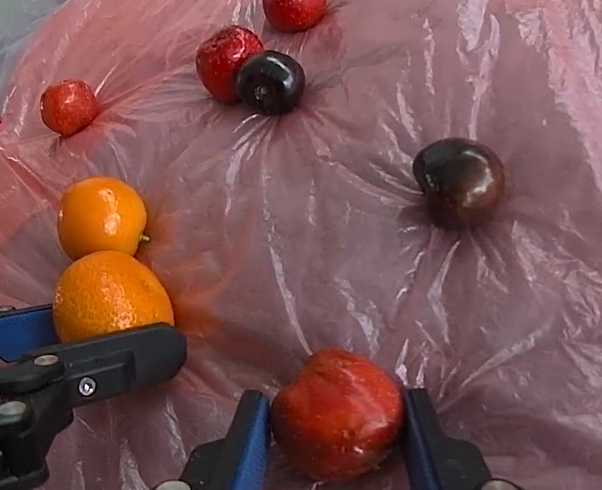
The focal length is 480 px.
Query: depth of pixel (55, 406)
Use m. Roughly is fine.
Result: 0.10
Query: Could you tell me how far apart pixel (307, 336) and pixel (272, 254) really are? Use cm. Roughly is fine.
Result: 3
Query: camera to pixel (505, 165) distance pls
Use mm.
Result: 137
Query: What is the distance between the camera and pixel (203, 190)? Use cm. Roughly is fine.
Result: 18
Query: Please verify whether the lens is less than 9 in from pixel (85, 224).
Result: Yes.
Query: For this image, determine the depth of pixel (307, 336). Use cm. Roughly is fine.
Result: 13
